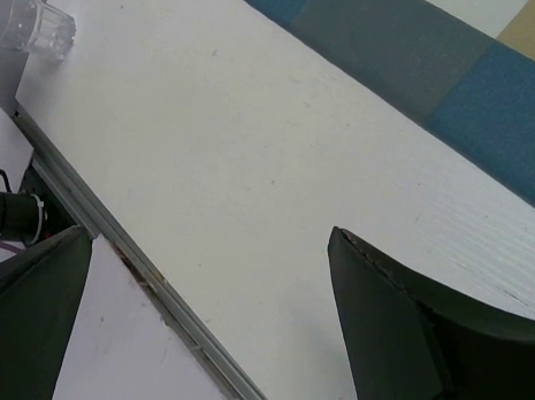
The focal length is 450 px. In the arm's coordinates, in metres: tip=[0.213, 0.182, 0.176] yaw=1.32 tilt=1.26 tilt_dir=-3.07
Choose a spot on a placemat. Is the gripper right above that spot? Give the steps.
Placemat: pixel (461, 17)
Where the gripper would land: (408, 262)
Offset right in the image ≈ 0.046 m
Offset up in the image ≈ 0.137 m
Image right, in the arm's axes = (cos(yaw), sin(yaw)) = (cos(1.32), sin(1.32)) = (0.248, 0.969)
Image up, in the arm's axes = (-sin(yaw), cos(yaw)) = (-0.969, 0.248)
Move = offset right · image right + offset up · image up = 0.046 · (0.248, 0.969) + 0.137 · (-0.969, 0.248) = (-0.121, 0.079) m
Target = tip + move = (0.213, 0.182) + (-0.121, 0.079) = (0.092, 0.261) m
Distance to move = √((-0.121)² + 0.079²) = 0.145 m
Lined up (within 0.02 m)? 0.145 ≥ 0.02, so no
